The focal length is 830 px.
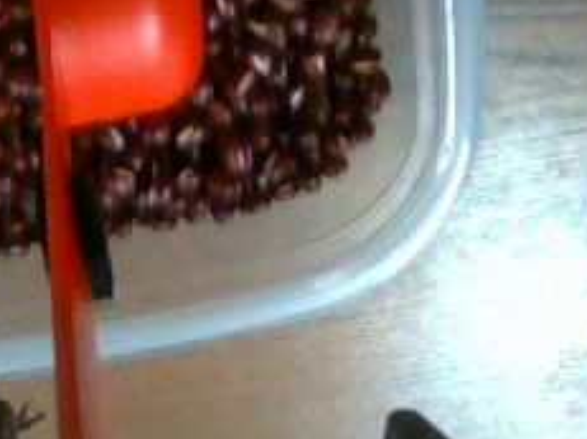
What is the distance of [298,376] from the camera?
282 millimetres

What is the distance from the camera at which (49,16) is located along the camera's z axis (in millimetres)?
128

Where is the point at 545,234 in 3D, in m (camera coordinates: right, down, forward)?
(0.077, 0.004, 0.265)

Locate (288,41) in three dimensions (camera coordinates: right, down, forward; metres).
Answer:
(-0.001, -0.036, 0.166)

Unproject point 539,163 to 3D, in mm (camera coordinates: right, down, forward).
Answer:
(72, -17, 251)

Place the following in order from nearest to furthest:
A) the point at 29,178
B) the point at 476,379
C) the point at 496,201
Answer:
the point at 29,178 < the point at 496,201 < the point at 476,379

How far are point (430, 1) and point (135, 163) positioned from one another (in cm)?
6.9

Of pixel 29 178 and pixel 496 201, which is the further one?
pixel 496 201

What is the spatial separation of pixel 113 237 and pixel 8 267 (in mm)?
25

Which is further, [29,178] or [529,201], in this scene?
[529,201]

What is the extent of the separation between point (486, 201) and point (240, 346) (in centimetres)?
9.0

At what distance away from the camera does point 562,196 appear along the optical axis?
0.258m

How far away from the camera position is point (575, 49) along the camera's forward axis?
23.2cm

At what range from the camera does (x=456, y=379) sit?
0.293m

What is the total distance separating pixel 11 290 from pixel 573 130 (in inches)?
6.41

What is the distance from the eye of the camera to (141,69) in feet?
0.469

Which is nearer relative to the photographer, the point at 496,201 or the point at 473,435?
the point at 496,201

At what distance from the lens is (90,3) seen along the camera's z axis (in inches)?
5.21

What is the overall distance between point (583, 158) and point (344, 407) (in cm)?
11.4

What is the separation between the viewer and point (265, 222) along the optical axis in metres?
0.183

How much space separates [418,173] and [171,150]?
0.051 meters

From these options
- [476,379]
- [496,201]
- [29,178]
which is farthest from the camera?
[476,379]

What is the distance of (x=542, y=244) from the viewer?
0.267 meters
